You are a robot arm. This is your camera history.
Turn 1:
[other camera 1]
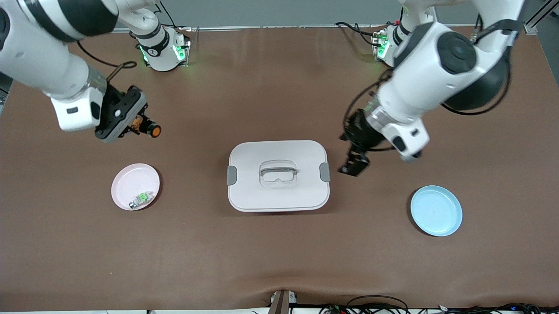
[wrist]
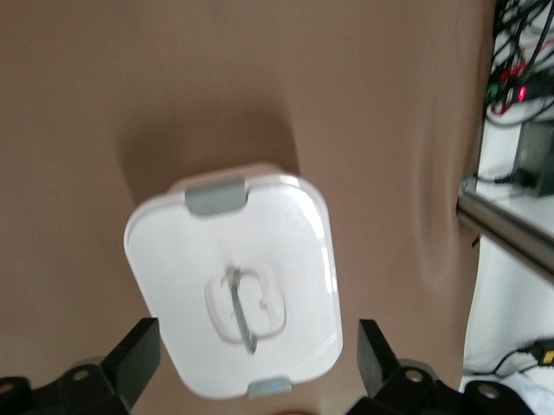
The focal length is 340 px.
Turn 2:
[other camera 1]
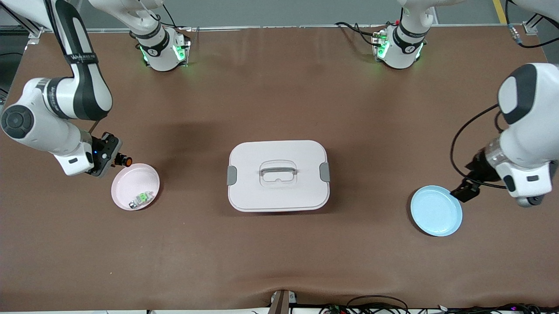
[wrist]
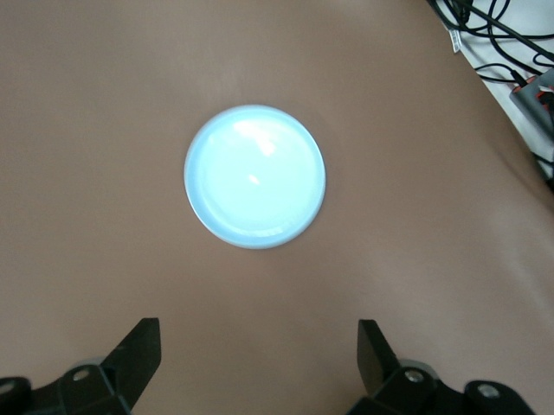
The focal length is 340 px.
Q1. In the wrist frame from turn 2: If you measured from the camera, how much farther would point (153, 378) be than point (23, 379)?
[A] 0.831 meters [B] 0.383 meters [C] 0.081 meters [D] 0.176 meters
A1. [B]

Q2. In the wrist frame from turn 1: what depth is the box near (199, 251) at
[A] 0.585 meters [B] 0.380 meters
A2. [B]

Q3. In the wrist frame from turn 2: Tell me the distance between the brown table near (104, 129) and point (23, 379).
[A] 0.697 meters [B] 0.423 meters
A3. [B]

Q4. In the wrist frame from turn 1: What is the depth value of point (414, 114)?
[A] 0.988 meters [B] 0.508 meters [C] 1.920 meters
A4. [B]

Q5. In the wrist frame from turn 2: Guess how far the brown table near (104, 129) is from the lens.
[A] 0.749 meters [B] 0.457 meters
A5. [B]

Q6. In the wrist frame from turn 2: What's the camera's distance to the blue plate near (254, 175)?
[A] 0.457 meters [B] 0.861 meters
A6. [A]

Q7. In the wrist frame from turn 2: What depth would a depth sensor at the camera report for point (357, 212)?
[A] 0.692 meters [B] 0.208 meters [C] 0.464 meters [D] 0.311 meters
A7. [C]

